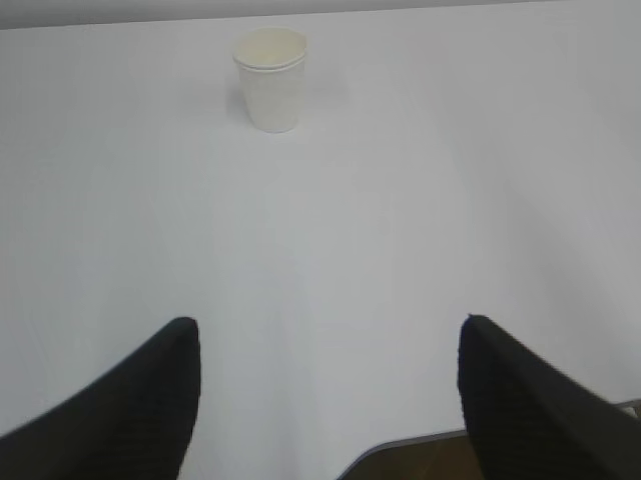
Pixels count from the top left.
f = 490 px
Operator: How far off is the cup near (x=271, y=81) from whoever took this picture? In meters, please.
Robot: Approximately 0.468 meters.
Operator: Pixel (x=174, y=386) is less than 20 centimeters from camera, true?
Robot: Yes
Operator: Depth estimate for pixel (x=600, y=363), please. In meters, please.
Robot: I'd say 0.361 meters.
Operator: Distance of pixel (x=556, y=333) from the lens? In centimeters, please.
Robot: It's roughly 37.6 centimeters from the lens.
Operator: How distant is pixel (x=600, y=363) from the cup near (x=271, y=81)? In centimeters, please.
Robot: Roughly 36.0 centimeters.
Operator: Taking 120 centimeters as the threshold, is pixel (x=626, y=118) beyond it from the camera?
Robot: No
